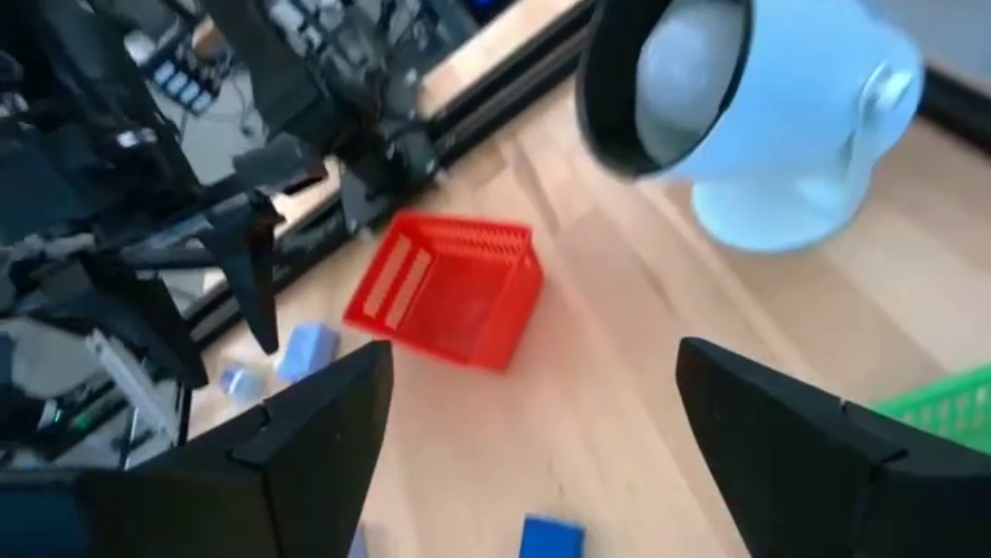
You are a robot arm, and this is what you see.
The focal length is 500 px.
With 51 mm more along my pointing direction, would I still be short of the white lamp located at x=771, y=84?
Yes.
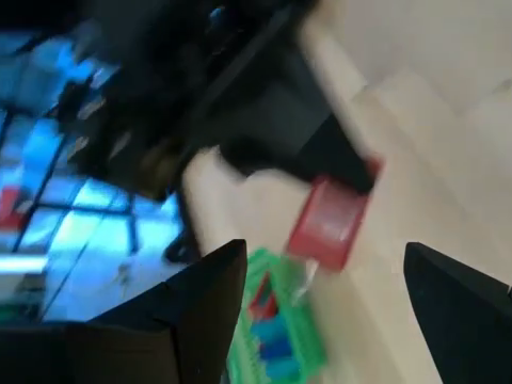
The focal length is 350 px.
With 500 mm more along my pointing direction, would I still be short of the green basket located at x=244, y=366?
No.
